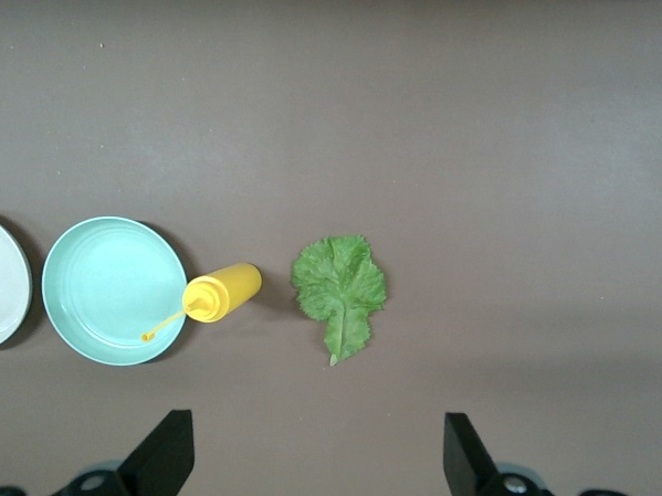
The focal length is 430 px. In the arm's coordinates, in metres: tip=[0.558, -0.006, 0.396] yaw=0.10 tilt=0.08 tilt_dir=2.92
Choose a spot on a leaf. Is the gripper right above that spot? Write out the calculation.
Leaf: at (339, 282)
Where the gripper would land: (361, 286)
Error right in the picture: about -0.028 m
Error up in the picture: about 0.006 m
Picture right, in the arm's axes = (cos(yaw), sin(yaw)) = (cos(0.10), sin(0.10)) = (0.995, 0.100)
Picture up, in the arm's axes = (-sin(yaw), cos(yaw)) = (-0.100, 0.995)
Move = error right * picture right + error up * picture up = -0.028 * (0.995, 0.100) + 0.006 * (-0.100, 0.995) = (-0.028, 0.003) m
Target = tip + move = (0.558, -0.006) + (-0.028, 0.003) = (0.530, -0.003) m
Distance to move = sqrt((-0.028)^2 + 0.003^2) = 0.028 m
Lined up (within 0.02 m)? 0.028 >= 0.02, so no
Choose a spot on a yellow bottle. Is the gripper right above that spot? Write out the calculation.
Yellow bottle: at (211, 295)
Where the gripper would land: (361, 286)
Error right in the picture: about -0.141 m
Error up in the picture: about 0.011 m (measured in the arm's xy plane; from this camera angle, the point appears below the landing spot)
Picture right, in the arm's axes = (cos(yaw), sin(yaw)) = (cos(0.10), sin(0.10)) = (0.995, 0.100)
Picture up, in the arm's axes = (-sin(yaw), cos(yaw)) = (-0.100, 0.995)
Move = error right * picture right + error up * picture up = -0.141 * (0.995, 0.100) + 0.011 * (-0.100, 0.995) = (-0.141, -0.003) m
Target = tip + move = (0.558, -0.006) + (-0.141, -0.003) = (0.417, -0.009) m
Distance to move = sqrt((-0.141)^2 + (-0.003)^2) = 0.141 m
Lined up (within 0.02 m)? 0.141 >= 0.02, so no
